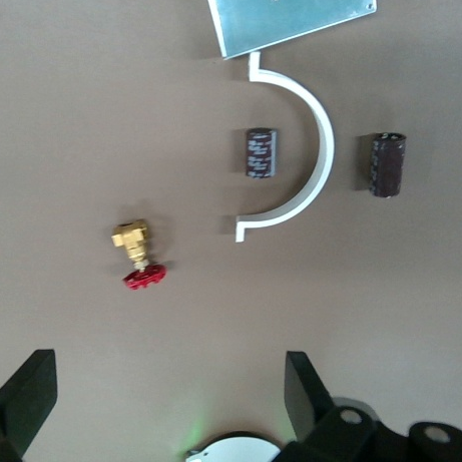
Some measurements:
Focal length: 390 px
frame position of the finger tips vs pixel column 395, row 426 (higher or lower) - Higher
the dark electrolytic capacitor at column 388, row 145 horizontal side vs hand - Right
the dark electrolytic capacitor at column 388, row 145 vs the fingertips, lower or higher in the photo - Higher
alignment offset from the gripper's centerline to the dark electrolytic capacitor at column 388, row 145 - Right 20.0 centimeters / up 12.1 centimeters
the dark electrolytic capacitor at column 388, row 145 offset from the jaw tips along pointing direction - 22.6 centimeters
